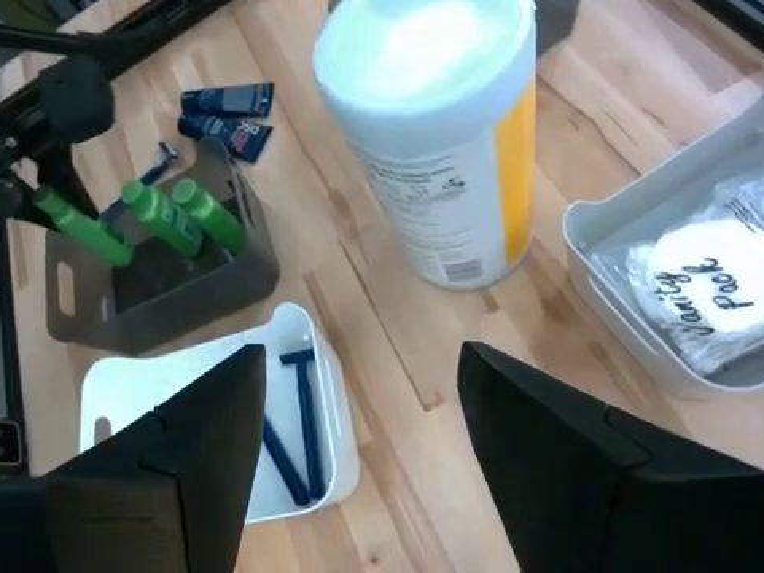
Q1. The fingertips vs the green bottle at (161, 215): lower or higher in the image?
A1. In the image, the fingertips appear lower than the green bottle at (161, 215).

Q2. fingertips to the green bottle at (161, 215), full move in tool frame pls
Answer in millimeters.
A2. Using the gripper's own axes, the move from the fingertips to the green bottle at (161, 215) is 153 mm to the left, 48 mm down and 350 mm forward.

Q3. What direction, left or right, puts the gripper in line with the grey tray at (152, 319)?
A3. Left for the grey tray at (152, 319).

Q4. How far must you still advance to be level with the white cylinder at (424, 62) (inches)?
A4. 6.3 in ahead.

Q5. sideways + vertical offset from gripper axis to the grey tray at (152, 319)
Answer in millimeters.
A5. In the gripper's frame, pointing the fingers straight at the grey tray at (152, 319) calls for a shift of 153 mm to the left and 122 mm down.

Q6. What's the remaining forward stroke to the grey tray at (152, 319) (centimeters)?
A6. Something like 29.5 cm.

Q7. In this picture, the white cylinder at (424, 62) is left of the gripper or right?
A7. Right, as far as I can tell.

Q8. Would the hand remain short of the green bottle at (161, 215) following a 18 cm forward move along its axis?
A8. yes

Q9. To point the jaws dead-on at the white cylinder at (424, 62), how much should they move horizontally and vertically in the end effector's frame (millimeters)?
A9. You'd move 35 mm to the right and 67 mm up.

